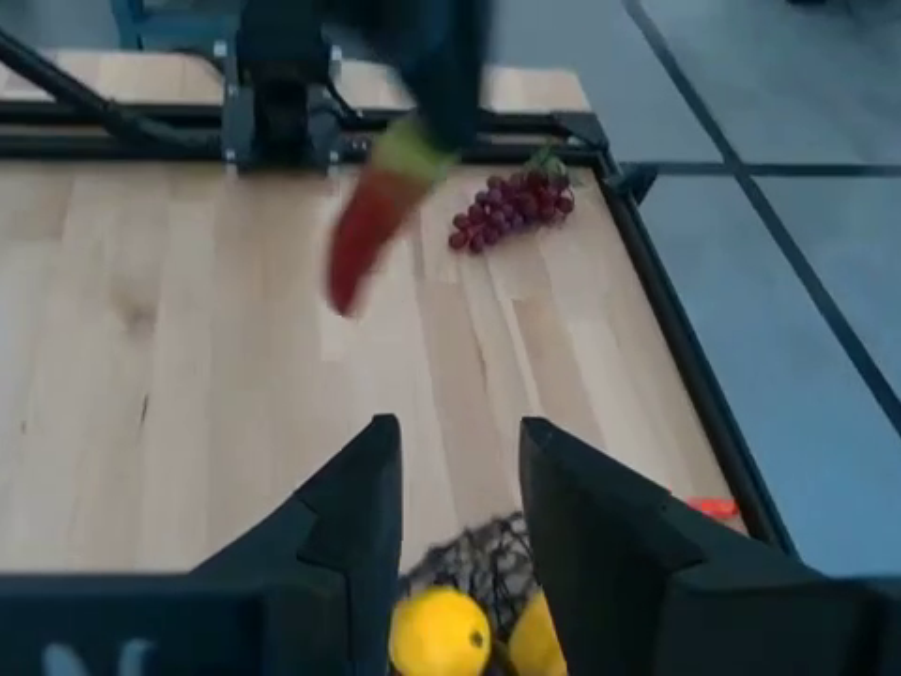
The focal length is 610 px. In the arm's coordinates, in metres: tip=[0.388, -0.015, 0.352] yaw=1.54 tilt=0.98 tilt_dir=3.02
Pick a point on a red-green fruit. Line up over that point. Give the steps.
Red-green fruit: pixel (363, 237)
Going straight down, the gripper lands at: (346, 674)
Error right in the picture ≈ -0.014 m, ignoring height (the point only appears right of the landing spot because of the viewpoint)
Error up in the picture ≈ 0.137 m
Picture right, in the arm's axes = (cos(yaw), sin(yaw)) = (cos(1.54), sin(1.54)) = (0.031, 1.000)
Picture up, in the arm's axes = (-sin(yaw), cos(yaw)) = (-1.000, 0.031)
Move = error right × picture right + error up × picture up = -0.014 × (0.031, 1.000) + 0.137 × (-1.000, 0.031) = (-0.137, -0.010) m
New position = tip + move = (0.388, -0.015) + (-0.137, -0.010) = (0.251, -0.025) m
Length of the move = √((-0.137)² + (-0.010)²) = 0.137 m
Already lined up (within 0.02 m)? 0.137 ≥ 0.02, so no
